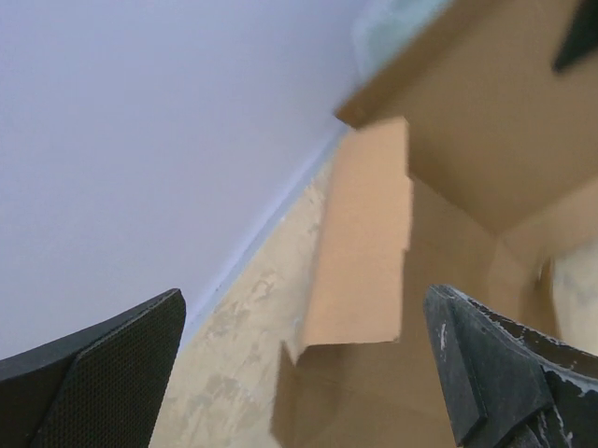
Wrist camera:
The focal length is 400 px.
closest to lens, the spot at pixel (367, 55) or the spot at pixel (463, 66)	The spot at pixel (463, 66)
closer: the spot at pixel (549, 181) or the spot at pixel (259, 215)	The spot at pixel (549, 181)
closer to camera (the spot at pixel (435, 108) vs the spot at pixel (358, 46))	The spot at pixel (435, 108)
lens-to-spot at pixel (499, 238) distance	50.3 cm
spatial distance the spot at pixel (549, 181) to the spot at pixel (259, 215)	45.3 cm
